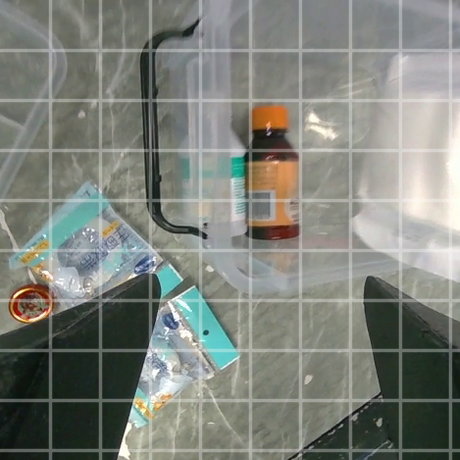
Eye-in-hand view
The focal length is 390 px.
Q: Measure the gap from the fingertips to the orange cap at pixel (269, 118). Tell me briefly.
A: I estimate 170 mm.
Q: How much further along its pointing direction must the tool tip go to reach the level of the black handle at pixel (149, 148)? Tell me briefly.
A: 145 mm.
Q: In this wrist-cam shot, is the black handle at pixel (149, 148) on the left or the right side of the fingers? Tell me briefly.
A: The answer is left.
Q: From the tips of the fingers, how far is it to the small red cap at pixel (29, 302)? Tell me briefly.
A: Estimated at 193 mm.
